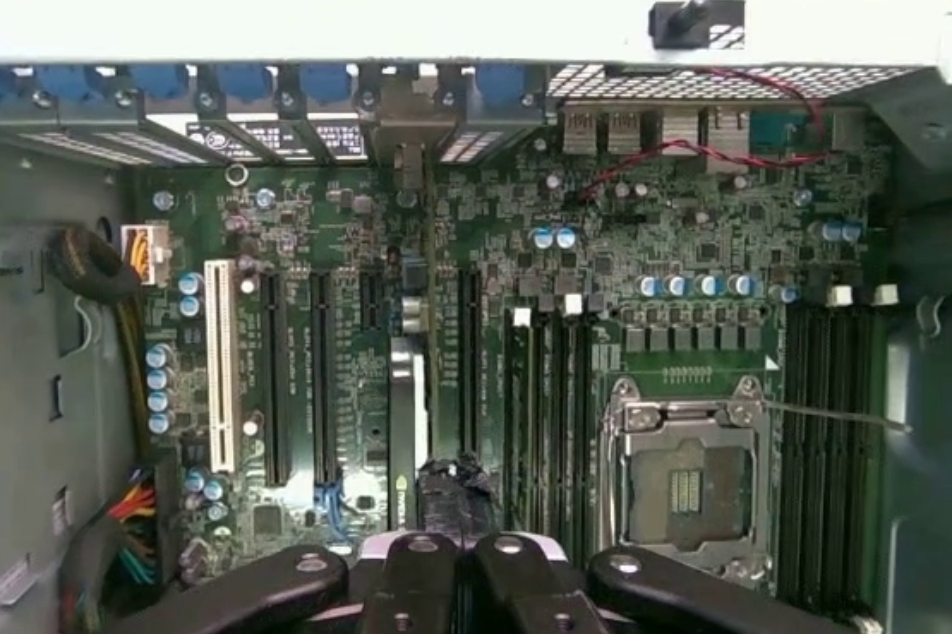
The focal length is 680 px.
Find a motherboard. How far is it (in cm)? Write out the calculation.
Pixel: (565, 333)
Endpoints: (147, 336), (790, 351)
Size in the image = √((790 - 147)² + (351 - 336)²) = 643 px
Physical size ≈ 27.6 cm
Distance from the camera = focal length × physical size / size in the image = 680 × 27.6 / 643 = 29.2 cm
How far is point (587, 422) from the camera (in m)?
0.289
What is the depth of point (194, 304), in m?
0.273
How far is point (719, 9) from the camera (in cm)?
13.3
